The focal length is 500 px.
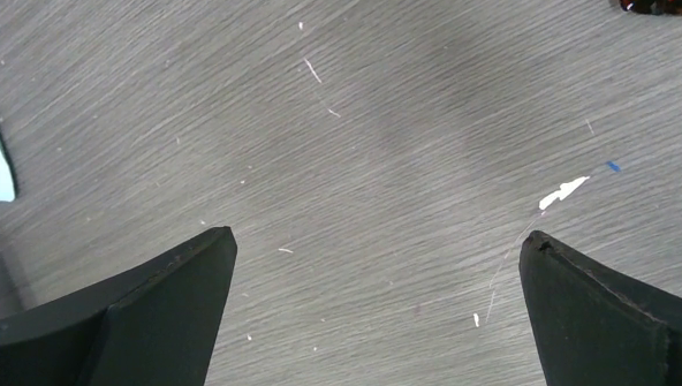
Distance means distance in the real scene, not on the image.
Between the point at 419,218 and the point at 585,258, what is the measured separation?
168 millimetres

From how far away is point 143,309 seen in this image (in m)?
0.10

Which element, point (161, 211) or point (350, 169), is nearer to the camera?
point (350, 169)

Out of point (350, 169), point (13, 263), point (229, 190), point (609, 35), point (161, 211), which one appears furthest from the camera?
point (13, 263)

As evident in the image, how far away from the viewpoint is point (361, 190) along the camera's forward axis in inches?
11.34

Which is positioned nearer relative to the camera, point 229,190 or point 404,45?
point 404,45

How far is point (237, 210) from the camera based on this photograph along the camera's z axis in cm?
32.4

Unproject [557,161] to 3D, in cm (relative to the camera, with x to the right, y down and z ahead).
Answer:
(10.9, -1.6, 24.3)

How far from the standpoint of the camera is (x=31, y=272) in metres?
0.41

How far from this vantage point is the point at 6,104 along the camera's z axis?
370mm

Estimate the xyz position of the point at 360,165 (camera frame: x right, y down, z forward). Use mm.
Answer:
(11, -16, 284)

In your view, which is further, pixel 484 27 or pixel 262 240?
pixel 262 240

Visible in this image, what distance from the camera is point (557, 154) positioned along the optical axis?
24.2 cm

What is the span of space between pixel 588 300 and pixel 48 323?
96mm

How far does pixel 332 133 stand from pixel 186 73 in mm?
100

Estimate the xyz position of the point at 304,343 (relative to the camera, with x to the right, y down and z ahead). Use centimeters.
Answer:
(-2.3, 10.0, 33.6)

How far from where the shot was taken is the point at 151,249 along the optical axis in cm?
36.0

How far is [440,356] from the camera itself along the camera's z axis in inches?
11.84

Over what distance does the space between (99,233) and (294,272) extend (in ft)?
0.51

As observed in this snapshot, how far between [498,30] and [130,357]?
0.699ft

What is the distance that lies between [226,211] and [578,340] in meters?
0.26

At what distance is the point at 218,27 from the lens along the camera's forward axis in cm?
29.2

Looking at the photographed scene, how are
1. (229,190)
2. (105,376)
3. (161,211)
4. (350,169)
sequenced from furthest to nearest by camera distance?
(161,211), (229,190), (350,169), (105,376)
